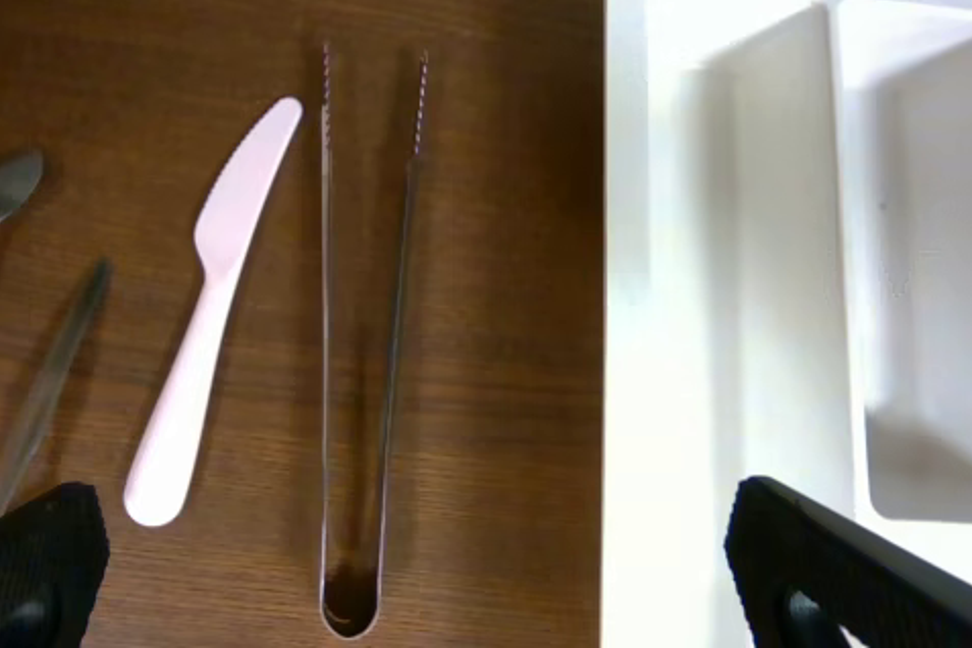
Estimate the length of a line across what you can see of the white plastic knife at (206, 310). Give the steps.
Actual size ≈ 16.4 cm
Endpoints: (142, 524), (265, 114)
Apparent size = √((265 - 142)² + (524 - 114)²) = 428 px
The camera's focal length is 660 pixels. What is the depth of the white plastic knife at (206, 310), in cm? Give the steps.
Depth = focal length · actual size / apparent size = 660 · 16.4 / 428 = 25.3 cm
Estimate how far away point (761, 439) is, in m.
0.264
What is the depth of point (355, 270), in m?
0.266
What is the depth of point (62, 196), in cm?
25.8
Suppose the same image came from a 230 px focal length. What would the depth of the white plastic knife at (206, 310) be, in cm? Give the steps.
Depth = focal length · actual size / apparent size = 230 · 16.4 / 428 = 8.8 cm
